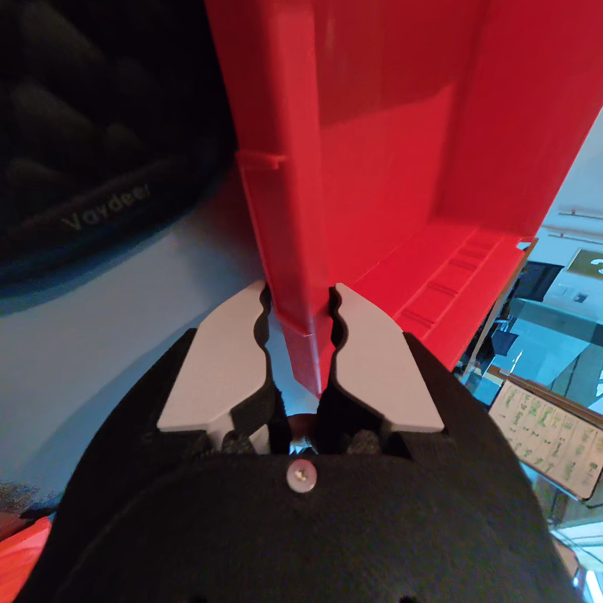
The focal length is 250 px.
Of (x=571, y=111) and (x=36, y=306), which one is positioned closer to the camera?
(x=36, y=306)

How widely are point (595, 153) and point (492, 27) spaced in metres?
4.744

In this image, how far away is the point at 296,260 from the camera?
3.80 inches

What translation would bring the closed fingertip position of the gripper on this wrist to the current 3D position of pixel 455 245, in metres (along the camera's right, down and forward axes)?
(0.157, -0.049, 0.112)

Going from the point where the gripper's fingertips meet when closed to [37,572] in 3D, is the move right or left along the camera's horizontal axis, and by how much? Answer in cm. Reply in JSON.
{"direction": "left", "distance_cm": 4.3}

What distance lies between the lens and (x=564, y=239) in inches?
147.93

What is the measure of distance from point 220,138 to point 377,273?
0.553ft

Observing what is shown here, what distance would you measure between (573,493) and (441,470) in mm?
1281

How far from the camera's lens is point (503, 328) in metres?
4.188

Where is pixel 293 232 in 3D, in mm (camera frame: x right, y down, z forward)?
(-3, -24, 89)

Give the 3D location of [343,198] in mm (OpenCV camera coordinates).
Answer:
(27, -67, 164)

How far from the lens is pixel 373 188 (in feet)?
0.603

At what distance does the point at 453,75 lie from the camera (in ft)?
0.667

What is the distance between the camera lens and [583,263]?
3788 millimetres

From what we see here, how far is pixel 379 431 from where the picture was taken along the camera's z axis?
64 millimetres

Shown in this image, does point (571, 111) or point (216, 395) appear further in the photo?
point (571, 111)

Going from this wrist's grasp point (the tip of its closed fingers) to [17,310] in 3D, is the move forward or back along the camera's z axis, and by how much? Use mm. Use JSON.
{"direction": "back", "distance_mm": 62}

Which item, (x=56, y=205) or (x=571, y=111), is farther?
(x=571, y=111)

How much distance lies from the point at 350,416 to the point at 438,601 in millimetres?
36

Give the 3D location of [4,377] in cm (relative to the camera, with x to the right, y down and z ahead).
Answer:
(-10.2, 2.6, 8.7)

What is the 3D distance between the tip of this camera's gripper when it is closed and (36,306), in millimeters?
108

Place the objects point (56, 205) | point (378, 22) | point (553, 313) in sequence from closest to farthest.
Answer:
point (56, 205) → point (378, 22) → point (553, 313)

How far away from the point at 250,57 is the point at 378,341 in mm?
89

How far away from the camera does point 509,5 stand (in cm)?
19.8

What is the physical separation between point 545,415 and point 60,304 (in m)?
1.354

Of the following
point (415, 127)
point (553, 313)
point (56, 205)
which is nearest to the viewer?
point (56, 205)

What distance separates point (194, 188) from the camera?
0.302ft
